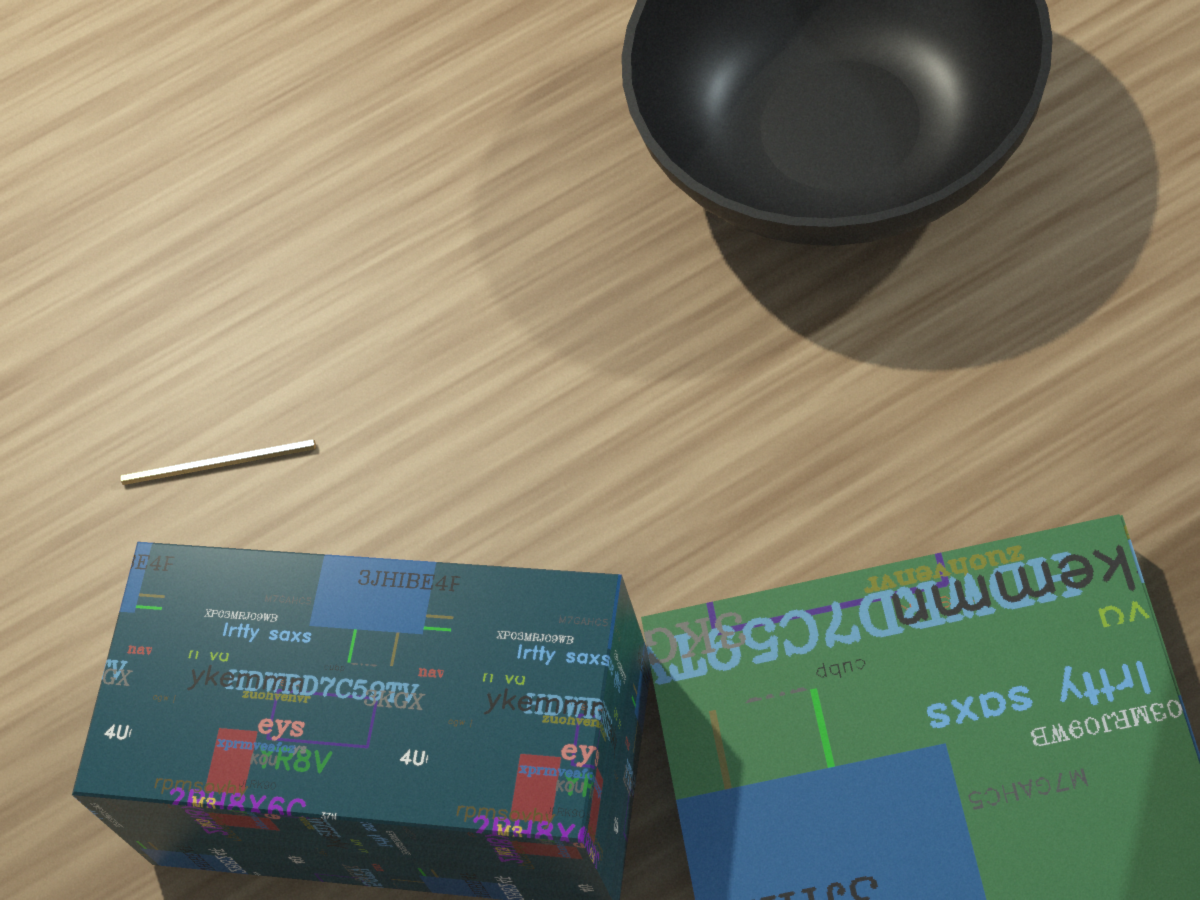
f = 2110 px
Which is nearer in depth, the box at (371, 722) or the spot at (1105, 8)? Closer: the box at (371, 722)
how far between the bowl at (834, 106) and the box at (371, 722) Best guess: 270 mm.
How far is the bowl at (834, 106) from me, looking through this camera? 693 mm, roughly.
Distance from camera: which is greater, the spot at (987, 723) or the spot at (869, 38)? The spot at (869, 38) is deeper.
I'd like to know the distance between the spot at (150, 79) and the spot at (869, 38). Just about 253 mm.
